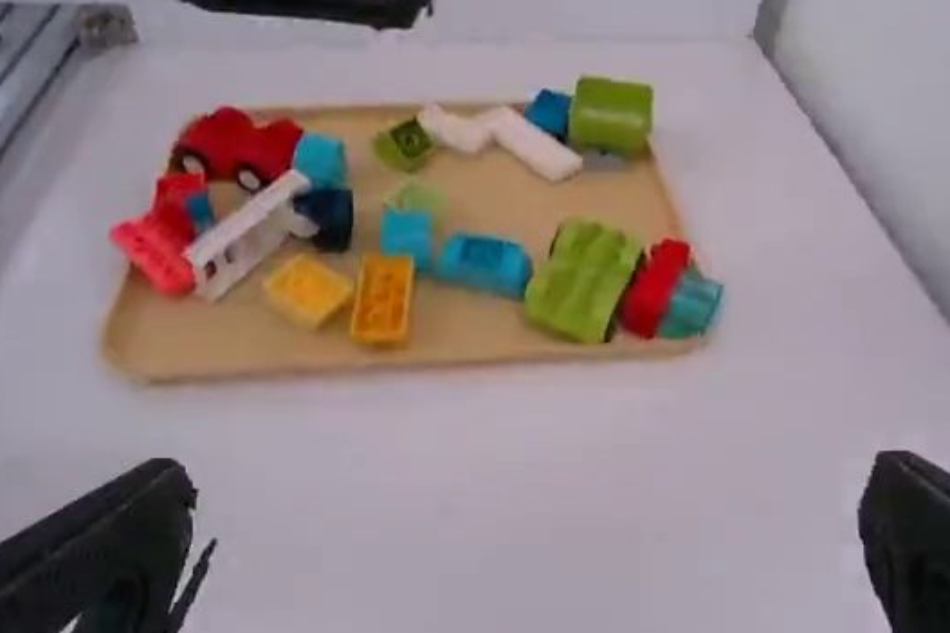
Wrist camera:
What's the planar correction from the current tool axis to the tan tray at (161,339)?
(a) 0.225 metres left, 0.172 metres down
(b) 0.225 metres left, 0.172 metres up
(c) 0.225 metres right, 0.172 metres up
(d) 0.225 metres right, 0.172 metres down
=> (a) 0.225 metres left, 0.172 metres down
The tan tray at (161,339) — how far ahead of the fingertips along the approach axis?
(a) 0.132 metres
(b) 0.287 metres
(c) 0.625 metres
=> (b) 0.287 metres
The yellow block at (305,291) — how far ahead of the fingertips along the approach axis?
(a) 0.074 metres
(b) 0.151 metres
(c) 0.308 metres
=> (c) 0.308 metres
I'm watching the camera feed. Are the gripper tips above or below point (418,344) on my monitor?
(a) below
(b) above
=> (a) below
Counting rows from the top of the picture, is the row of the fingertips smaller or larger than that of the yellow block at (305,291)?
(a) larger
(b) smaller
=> (a) larger
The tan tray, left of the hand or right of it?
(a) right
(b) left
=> (b) left
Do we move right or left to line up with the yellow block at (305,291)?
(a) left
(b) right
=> (a) left
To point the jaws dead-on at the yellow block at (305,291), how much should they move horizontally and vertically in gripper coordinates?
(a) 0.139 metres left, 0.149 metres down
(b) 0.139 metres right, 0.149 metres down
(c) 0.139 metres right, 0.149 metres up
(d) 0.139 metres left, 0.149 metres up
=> (a) 0.139 metres left, 0.149 metres down
